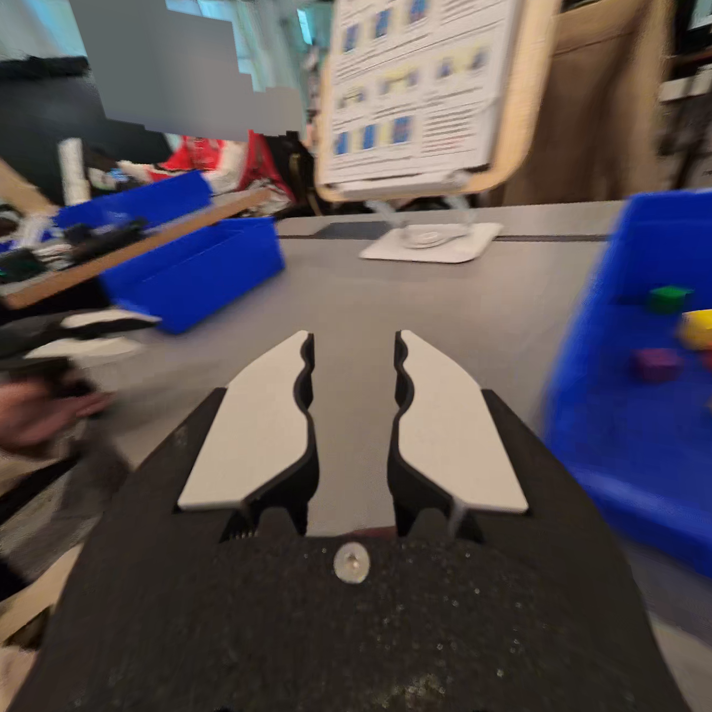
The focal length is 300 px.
### The point at x=623, y=454 or the green cube at x=668, y=298, which one's closer? Return JSON.
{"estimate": "point at x=623, y=454"}

### Estimate how far from the lens the purple cube at x=655, y=364 is. I need it in metres. Return JSON.
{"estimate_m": 0.228}

### Can you estimate how far the green cube at x=668, y=298 is from the yellow cube at x=697, y=329? I need it in metres. Return JSON.
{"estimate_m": 0.048}

### Distance of the yellow cube at x=697, y=329 from the lens? I need it in metres. Return JSON.
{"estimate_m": 0.244}

### Quick check: how far is the point at x=623, y=454 from the blue box at x=616, y=424? I need it in metres. Return JSON.
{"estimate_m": 0.026}

### Quick one: depth of the blue box at x=616, y=424? I need it in metres. Return JSON.
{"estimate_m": 0.219}

### Which is at a greater distance from the camera, the point at x=235, y=180 or the point at x=46, y=332? Return JSON.
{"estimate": "point at x=235, y=180"}

### depth from camera for the point at x=304, y=145
I need it in metres. Return JSON.
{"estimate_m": 1.530}

